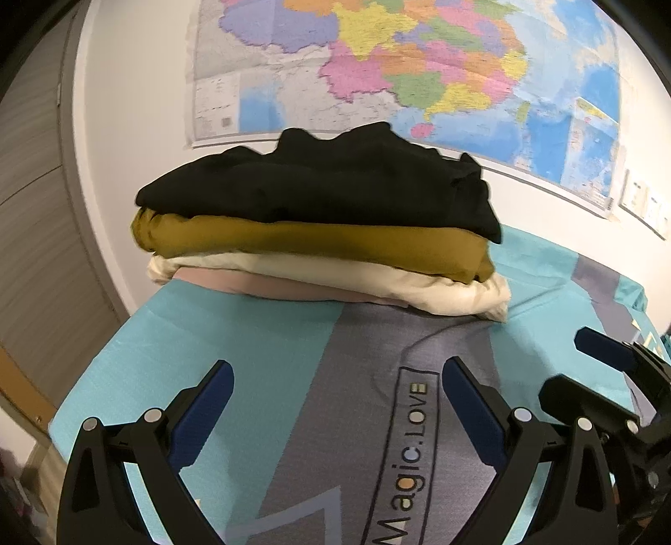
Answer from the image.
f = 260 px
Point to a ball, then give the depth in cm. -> no ball visible
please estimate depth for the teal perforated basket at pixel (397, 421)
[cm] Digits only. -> not in view
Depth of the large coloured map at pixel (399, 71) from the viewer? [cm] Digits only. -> 31.2
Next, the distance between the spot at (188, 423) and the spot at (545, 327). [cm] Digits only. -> 37.3
